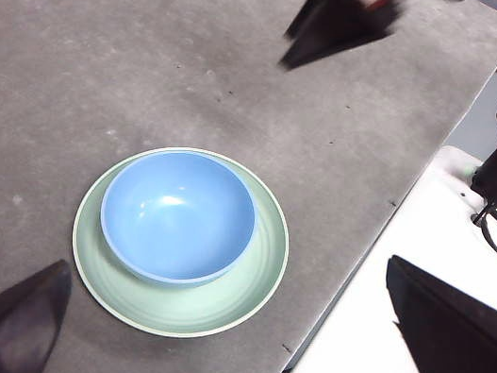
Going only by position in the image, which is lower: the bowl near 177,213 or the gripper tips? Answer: The gripper tips
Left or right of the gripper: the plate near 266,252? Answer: Right
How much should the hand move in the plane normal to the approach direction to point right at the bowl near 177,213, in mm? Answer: 55mm to the left / 128mm down
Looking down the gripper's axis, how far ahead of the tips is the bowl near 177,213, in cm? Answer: 28.9cm
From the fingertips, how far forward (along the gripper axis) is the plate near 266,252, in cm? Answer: 25.9cm
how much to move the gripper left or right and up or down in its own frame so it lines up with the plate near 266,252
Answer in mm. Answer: 34mm to the right / 155mm down
